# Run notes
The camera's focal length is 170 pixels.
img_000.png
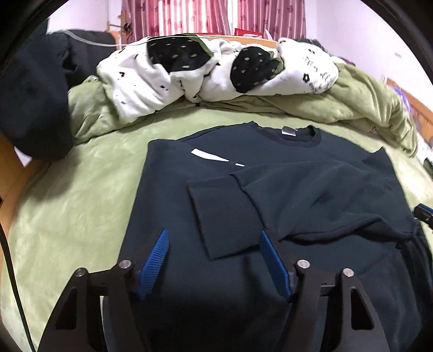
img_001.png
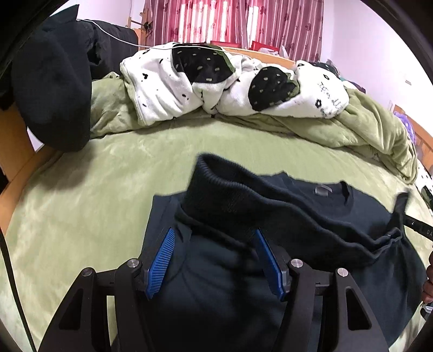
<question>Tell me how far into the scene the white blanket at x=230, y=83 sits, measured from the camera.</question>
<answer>0.379 m</answer>
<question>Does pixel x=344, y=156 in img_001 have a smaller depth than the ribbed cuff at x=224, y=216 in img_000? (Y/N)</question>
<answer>N</answer>
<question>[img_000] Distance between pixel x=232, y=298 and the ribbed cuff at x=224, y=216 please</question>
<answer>0.081 m</answer>
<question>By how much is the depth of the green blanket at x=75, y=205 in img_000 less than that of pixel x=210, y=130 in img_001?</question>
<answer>0.212 m</answer>
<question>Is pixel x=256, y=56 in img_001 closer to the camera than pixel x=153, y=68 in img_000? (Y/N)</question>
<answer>N</answer>
